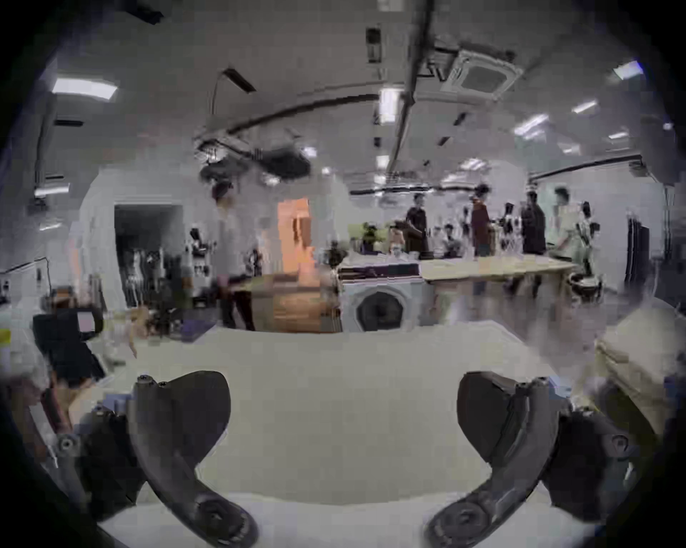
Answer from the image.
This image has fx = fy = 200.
Please tell me the depth of the spot at pixel (327, 201) as seen from the camera. Tell me briefly.
The spot at pixel (327, 201) sits about 20.1 feet away.

What's the 3D distance the spot at pixel (405, 408) to the spot at pixel (349, 97)? Tell me briefly.
roughly 14.4 feet

How far is the spot at pixel (391, 109) away from the spot at pixel (327, 201)? Tell me briefly.
Somewhere around 11.8 feet.

Looking at this photo, would you say the spot at pixel (405, 408) is nearer to the camera than the spot at pixel (391, 109)?
yep

closest to cam between the spot at pixel (349, 97) and the spot at pixel (325, 344)? Tell me briefly.
The spot at pixel (325, 344) is nearer.

Please give distance of the spot at pixel (290, 171) from the spot at pixel (189, 183). Tell me briefly.
Straight line: 9.4 feet.

Okay, the spot at pixel (189, 183) versus the spot at pixel (290, 171): which one's closer to the camera? Tell me briefly.
The spot at pixel (189, 183) is nearer the lens.

